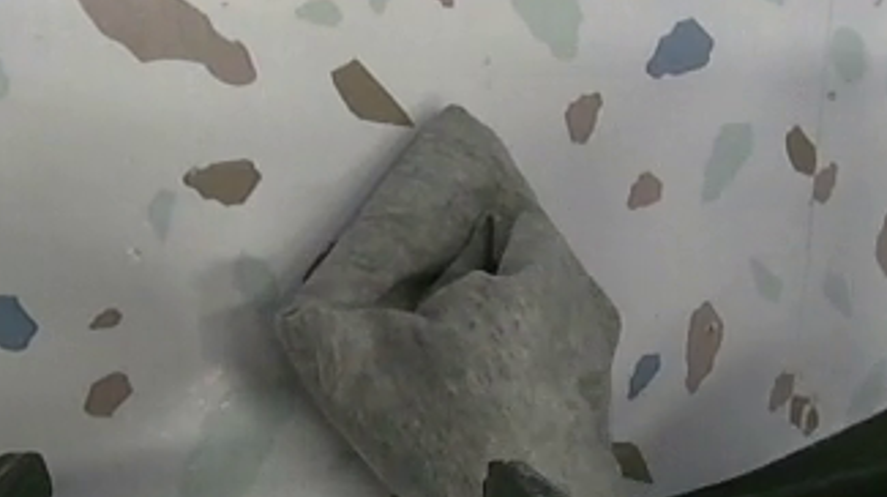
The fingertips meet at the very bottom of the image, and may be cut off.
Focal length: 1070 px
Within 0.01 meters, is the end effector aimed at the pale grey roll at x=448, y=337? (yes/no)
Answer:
No
